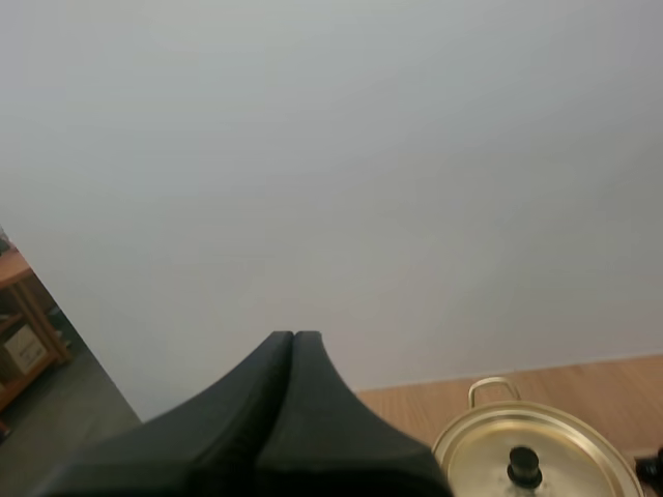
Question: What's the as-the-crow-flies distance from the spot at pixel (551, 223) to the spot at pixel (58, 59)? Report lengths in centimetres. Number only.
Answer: 55.7

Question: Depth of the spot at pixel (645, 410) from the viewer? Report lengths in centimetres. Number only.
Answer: 45.6

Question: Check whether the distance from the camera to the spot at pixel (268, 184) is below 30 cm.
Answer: no

